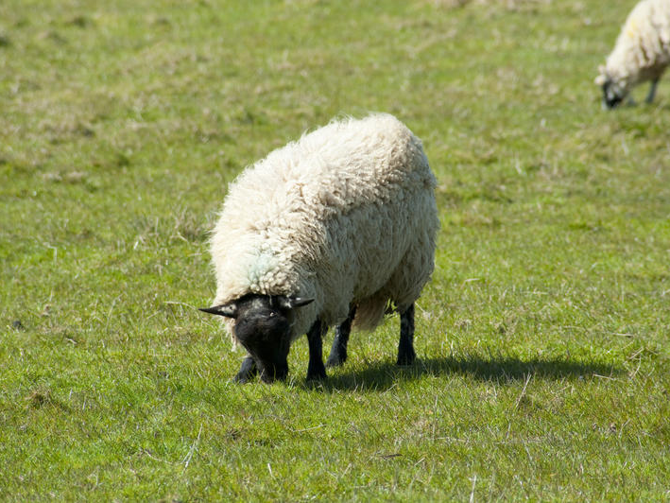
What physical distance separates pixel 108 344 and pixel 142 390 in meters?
2.48

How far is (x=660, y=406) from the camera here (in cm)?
1336

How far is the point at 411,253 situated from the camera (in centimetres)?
1579

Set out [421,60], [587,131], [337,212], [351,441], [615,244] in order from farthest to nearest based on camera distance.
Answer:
1. [421,60]
2. [587,131]
3. [615,244]
4. [337,212]
5. [351,441]

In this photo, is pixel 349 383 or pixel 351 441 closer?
pixel 351 441

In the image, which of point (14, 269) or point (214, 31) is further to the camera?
point (214, 31)

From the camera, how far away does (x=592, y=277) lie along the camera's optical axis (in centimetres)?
2107

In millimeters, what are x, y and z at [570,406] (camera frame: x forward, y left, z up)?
(13388, -1957, -1285)

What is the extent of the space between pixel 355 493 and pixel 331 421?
2412 millimetres

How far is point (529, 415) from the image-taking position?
1300 cm

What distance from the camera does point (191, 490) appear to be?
402 inches

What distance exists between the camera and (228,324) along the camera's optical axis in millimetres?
14201

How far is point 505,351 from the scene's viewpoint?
53.3 ft

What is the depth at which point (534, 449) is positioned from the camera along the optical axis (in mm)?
11590

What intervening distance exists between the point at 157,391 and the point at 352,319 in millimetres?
3204

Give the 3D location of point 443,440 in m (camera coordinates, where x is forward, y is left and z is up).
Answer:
(11.87, -0.80, -1.39)

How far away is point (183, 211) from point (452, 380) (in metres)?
10.2

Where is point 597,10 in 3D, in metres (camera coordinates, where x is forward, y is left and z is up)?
(49.12, -8.01, 7.34)

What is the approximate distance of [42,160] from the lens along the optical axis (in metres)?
28.3

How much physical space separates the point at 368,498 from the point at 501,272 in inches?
454

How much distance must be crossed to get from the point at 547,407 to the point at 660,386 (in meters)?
1.55

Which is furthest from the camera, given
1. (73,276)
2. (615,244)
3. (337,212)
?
(615,244)

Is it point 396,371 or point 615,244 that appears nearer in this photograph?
point 396,371
